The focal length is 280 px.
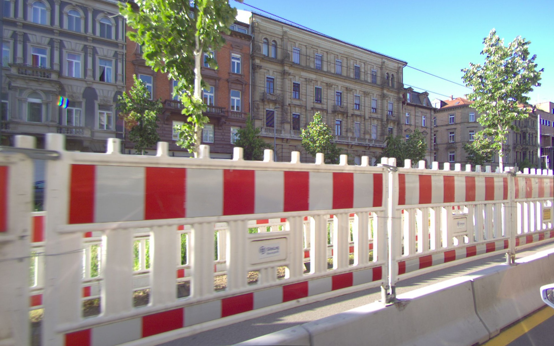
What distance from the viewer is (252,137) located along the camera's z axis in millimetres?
26394

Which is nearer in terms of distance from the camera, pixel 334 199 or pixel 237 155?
pixel 334 199

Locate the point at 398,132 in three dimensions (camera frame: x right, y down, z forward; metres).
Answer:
(18.14, -6.28, 43.25)

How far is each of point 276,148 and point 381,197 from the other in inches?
1213

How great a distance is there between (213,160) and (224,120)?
4205mm

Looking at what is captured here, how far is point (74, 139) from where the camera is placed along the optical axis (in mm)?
23277

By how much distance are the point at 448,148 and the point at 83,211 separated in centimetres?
6644

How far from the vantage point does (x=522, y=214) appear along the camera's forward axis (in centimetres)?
361

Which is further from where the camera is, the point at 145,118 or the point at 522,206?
the point at 145,118

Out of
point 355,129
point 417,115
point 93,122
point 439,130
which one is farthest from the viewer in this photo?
point 439,130

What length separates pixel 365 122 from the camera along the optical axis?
4003 cm

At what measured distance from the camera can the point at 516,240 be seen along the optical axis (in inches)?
137

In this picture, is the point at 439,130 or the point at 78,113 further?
the point at 439,130

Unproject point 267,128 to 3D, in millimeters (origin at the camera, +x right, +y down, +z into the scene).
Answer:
(-1321, -5000, 31604)

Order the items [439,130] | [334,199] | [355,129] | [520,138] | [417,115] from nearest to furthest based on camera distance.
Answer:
[334,199], [355,129], [417,115], [439,130], [520,138]

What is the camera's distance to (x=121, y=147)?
82.4 ft

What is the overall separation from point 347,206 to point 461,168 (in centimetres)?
6465

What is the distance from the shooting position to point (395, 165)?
35030 mm

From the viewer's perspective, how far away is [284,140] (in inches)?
1307

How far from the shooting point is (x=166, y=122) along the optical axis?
26.9 meters

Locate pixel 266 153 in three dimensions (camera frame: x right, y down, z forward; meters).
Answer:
(-1.45, -2.34, 32.57)

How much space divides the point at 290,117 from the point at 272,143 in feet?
13.8

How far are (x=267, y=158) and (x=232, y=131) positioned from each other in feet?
16.3
